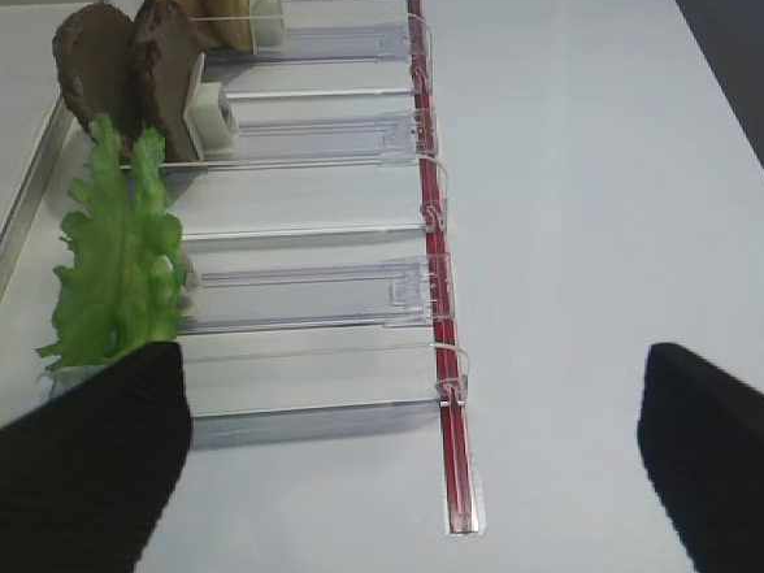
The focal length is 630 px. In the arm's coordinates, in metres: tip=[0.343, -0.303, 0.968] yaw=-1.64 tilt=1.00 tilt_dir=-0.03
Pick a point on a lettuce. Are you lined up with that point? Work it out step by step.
Lettuce: at (117, 256)
Where the gripper would land if lowered vertically: (441, 545)
Gap right in the picture ≈ -0.124 m
Gap up in the picture ≈ 0.091 m
Picture right, in the arm's axes = (cos(yaw), sin(yaw)) = (cos(-1.64), sin(-1.64)) = (-0.069, -0.998)
Picture up, in the arm's axes = (-sin(yaw), cos(yaw)) = (0.998, -0.069)
Move = gap right * picture right + gap up * picture up = -0.124 * (-0.069, -0.998) + 0.091 * (0.998, -0.069) = (0.099, 0.117) m
Target = tip + move = (0.343, -0.303) + (0.099, 0.117) = (0.442, -0.186) m
Length of the move = sqrt(0.099^2 + 0.117^2) = 0.153 m
Lined up (within 0.02 m)? 0.153 >= 0.02, so no
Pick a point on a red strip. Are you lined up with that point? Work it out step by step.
Red strip: at (437, 272)
Where the gripper would land if lowered vertically: (441, 545)
Gap right in the picture ≈ 0.001 m
Gap up in the picture ≈ 0.135 m
Picture right, in the arm's axes = (cos(yaw), sin(yaw)) = (cos(-1.64), sin(-1.64)) = (-0.069, -0.998)
Picture up, in the arm's axes = (-sin(yaw), cos(yaw)) = (0.998, -0.069)
Move = gap right * picture right + gap up * picture up = 0.001 * (-0.069, -0.998) + 0.135 * (0.998, -0.069) = (0.135, -0.010) m
Target = tip + move = (0.343, -0.303) + (0.135, -0.010) = (0.478, -0.313) m
Length of the move = sqrt(0.135^2 + (-0.010)^2) = 0.135 m
Lined up (within 0.02 m)? 0.135 >= 0.02, so no
